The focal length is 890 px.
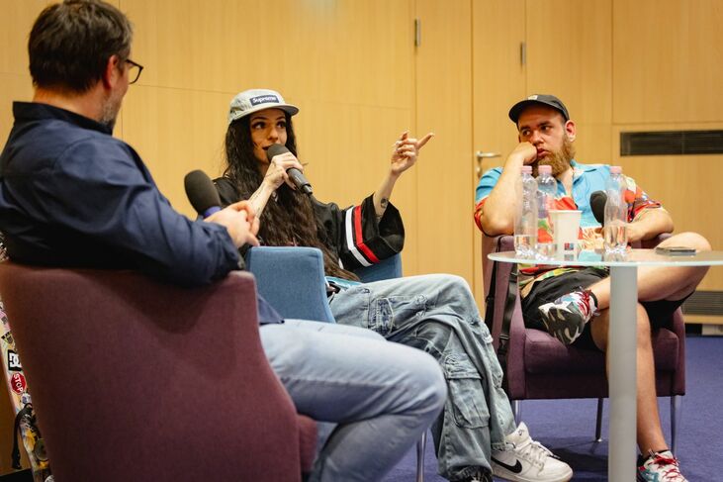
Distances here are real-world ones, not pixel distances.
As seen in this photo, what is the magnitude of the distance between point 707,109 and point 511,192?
3.31 m

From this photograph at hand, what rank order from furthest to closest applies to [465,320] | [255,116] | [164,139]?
1. [164,139]
2. [255,116]
3. [465,320]

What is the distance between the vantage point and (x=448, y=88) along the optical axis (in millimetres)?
5445

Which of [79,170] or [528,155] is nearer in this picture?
[79,170]

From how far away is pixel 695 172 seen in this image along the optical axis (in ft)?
19.5

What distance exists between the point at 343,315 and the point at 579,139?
393 centimetres

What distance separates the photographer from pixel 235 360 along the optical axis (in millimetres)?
1653

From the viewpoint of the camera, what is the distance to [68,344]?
1.61 meters

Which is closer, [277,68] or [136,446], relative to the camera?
[136,446]

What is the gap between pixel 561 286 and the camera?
2953 mm

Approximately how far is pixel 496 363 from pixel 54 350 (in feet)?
4.44

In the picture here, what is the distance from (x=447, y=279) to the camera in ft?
8.66

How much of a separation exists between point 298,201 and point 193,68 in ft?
4.33

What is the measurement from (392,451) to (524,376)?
1.11 metres

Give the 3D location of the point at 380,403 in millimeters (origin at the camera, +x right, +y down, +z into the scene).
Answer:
(38, 330, 1802)

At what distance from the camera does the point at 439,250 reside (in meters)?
5.49

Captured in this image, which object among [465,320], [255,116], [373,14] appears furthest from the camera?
[373,14]

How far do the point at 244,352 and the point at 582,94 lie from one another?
496cm

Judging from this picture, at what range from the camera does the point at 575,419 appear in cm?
368

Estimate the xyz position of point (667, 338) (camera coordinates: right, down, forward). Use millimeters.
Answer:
(975, 312, 2828)

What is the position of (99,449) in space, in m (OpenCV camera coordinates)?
(-0.48, 0.39, 1.64)

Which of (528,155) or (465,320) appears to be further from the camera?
(528,155)

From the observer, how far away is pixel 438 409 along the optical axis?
1853mm
